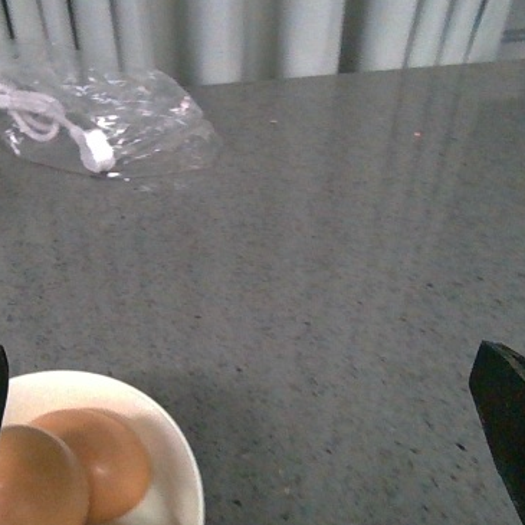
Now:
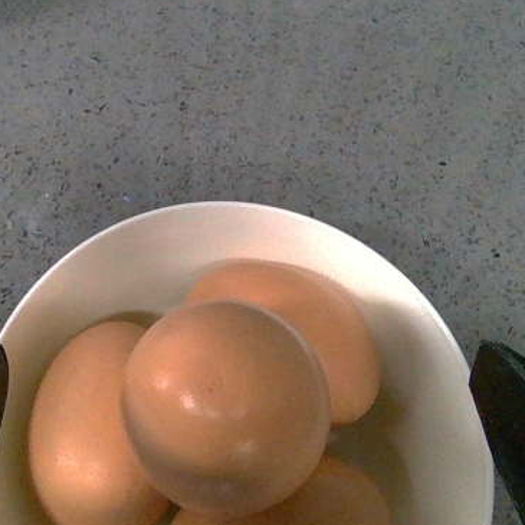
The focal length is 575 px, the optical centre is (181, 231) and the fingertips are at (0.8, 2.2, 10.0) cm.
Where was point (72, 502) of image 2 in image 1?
out of view
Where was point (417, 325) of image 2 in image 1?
[165, 432]
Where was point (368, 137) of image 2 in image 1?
[145, 310]
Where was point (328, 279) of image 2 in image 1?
[108, 411]
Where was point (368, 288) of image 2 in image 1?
[134, 412]
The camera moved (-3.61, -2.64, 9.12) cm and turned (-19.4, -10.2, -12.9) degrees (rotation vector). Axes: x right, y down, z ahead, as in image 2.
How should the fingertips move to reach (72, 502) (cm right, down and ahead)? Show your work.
In image 1: out of view, so can't triangulate
Depth: about 13.0 cm
Right of the camera = (x - centre x) * depth / focal length = (72 - 181) * 13.0 / 575 = -2.5 cm
Down from the camera = (y - centre y) * depth / focal length = (502 - 231) * 13.0 / 575 = 6.1 cm
Offset = (right, down, depth) - fingertips = (-2.5, 6.1, 13.0) - (0.8, 2.2, 10.0) = (-3.3, 3.9, 3.0) cm
Between the fingers? no
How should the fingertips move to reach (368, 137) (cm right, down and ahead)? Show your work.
In image 1: (145, 310)
Lens distortion: small
With the camera's turn undone = (145, 310) rotated by (19.4, 10.2, 12.9) degrees = (253, 116)
Shift in x = 253 - 368 = -115 px
Pixels from centre = 253 - 181 = 72 px
Depth = (focal length * move right - pixels from centre * move ahead) / shift = (575 * (-3.61) - 72 * 9.12) / (-115) = (-2075.75 - 656.64) / (-115) = -2732.39 / (-115) = 23.8 cm
Right of the camera = (x - centre x) * depth / focal length = (368 - 181) * 23.8 / 575 = 7.7 cm
Down from the camera = (y - centre y) * depth / focal length = (137 - 231) * 23.8 / 575 = -3.9 cm
Offset = (right, down, depth) - fingertips = (7.7, -3.9, 23.8) - (0.8, 2.2, 10.0) = (6.9, -6.1, 13.8) cm
Between the fingers? no
